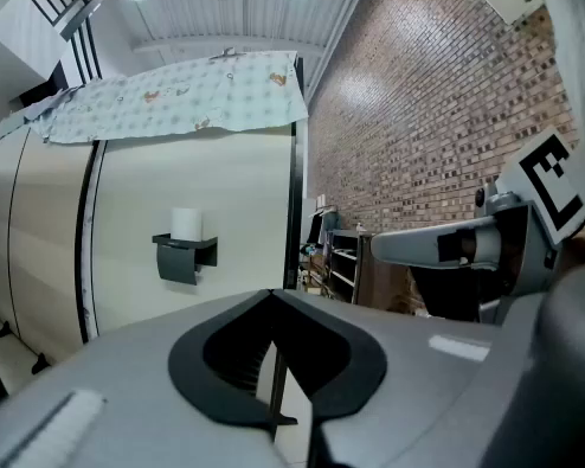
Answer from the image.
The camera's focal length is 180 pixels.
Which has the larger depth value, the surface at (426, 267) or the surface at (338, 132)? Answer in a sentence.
The farther one is the surface at (338, 132).

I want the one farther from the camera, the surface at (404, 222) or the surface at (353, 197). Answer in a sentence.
The surface at (353, 197), it's more distant.

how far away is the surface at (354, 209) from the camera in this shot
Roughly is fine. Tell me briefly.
3.0 m or so.

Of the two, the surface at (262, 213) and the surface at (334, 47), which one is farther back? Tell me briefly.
The surface at (334, 47), I'd say.

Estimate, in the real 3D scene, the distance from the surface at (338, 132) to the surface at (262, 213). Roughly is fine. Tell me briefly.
Roughly 3.7 m.

